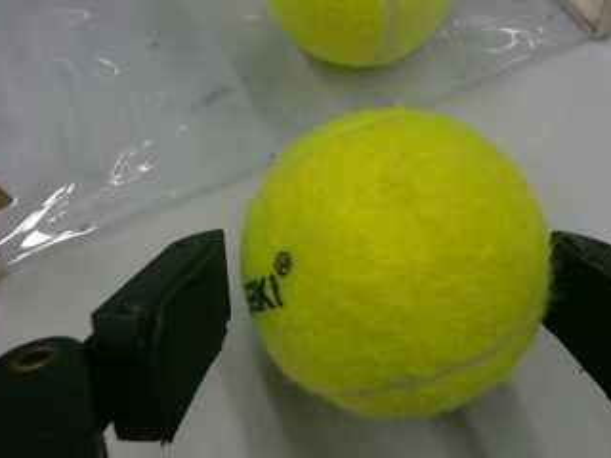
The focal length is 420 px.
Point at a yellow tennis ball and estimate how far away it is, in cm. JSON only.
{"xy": [398, 271], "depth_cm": 6.4}
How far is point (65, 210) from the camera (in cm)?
13.2
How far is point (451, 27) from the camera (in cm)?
17.0
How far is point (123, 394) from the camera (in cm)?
6.1
